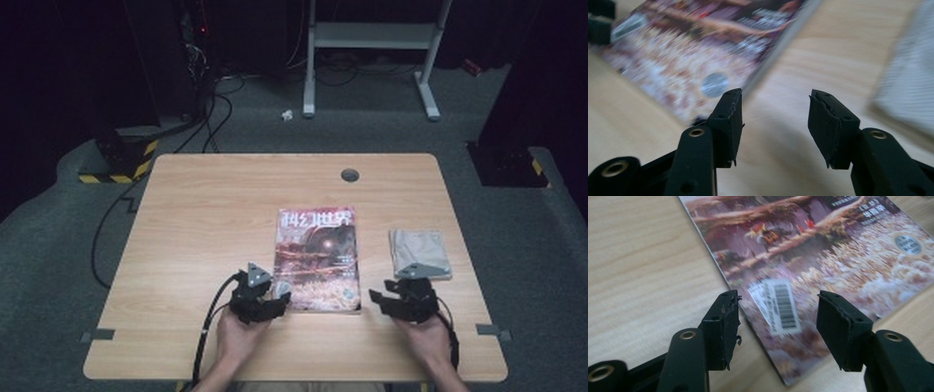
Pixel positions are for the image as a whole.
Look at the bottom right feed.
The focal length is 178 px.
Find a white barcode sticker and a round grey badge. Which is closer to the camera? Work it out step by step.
White barcode sticker: pixel (780, 306), depth ≈ 12.6 cm
Round grey badge: pixel (908, 244), depth ≈ 17.6 cm
Comparison: 12.6 < 17.6
Answer: white barcode sticker
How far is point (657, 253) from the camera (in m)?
0.133
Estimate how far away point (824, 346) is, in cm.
11.6
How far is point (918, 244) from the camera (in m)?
0.178
